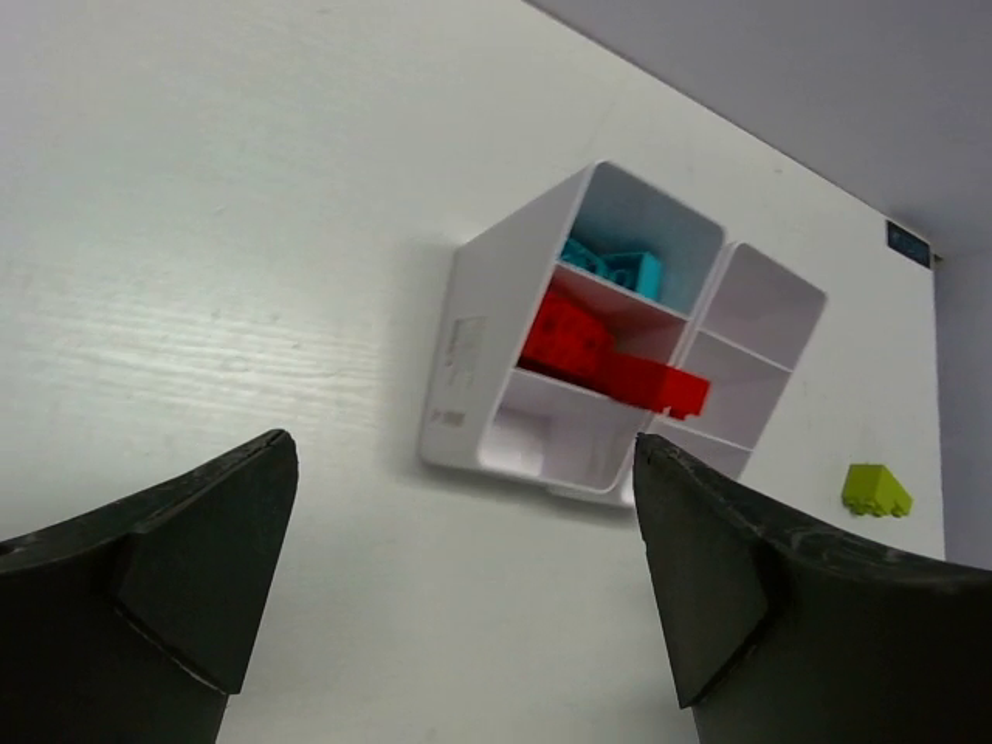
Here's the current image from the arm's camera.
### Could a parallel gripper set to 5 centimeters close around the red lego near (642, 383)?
yep

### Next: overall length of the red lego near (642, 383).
approx. 5.5 centimeters

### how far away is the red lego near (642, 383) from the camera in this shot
approx. 30.4 centimeters

